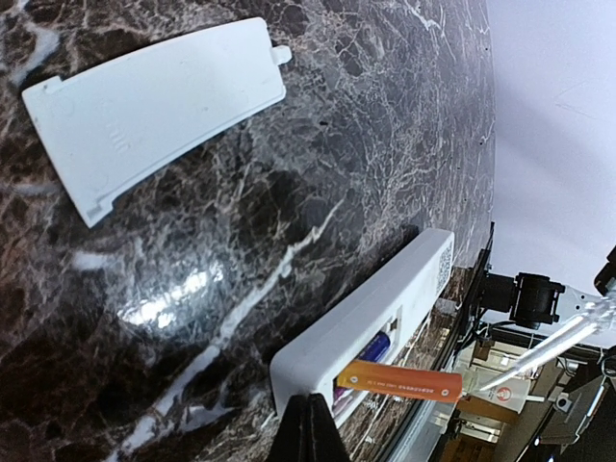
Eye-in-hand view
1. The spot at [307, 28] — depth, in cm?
9.1 cm
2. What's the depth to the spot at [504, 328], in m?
0.692 m
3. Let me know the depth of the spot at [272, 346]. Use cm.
10.1 cm
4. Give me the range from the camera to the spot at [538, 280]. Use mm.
436 mm
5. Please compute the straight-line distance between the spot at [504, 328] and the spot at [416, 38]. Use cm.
77.7 cm
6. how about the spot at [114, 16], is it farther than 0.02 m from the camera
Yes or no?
yes
